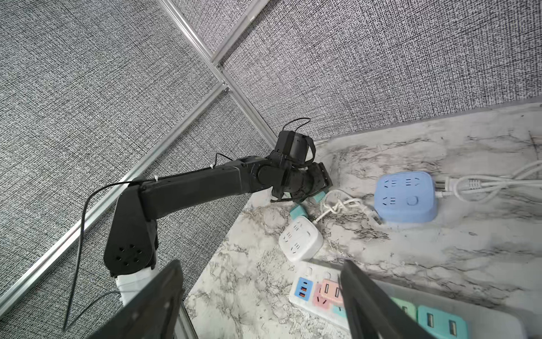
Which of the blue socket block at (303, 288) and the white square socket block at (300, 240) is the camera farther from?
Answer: the white square socket block
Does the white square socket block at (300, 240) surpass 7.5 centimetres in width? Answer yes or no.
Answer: yes
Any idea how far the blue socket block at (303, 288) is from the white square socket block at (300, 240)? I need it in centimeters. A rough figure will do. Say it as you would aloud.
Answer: ten centimetres
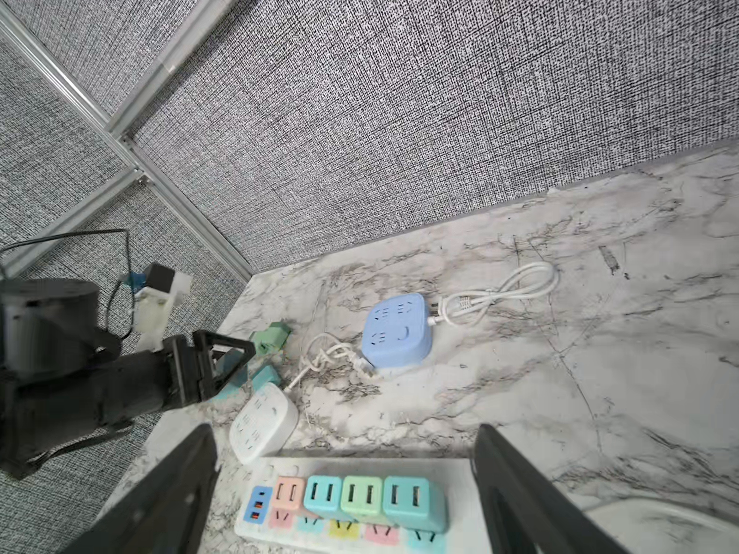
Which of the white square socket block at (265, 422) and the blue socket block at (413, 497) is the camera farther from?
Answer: the white square socket block
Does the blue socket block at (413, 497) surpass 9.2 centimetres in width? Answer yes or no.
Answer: no
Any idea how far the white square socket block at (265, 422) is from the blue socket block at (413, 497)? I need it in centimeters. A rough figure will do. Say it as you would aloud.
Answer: twenty-eight centimetres
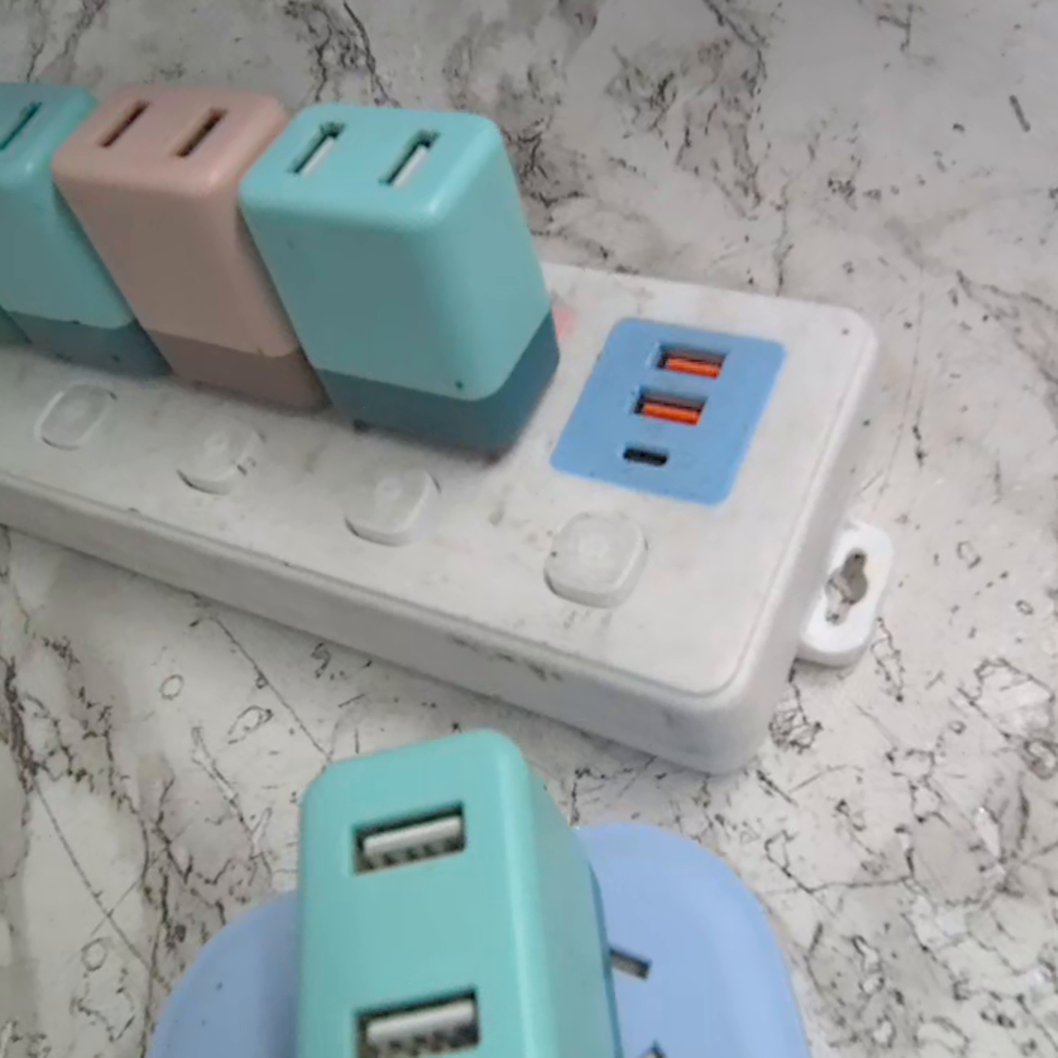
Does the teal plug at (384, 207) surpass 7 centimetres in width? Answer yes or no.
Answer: no
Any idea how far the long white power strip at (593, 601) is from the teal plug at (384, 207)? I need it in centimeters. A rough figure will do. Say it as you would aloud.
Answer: six centimetres
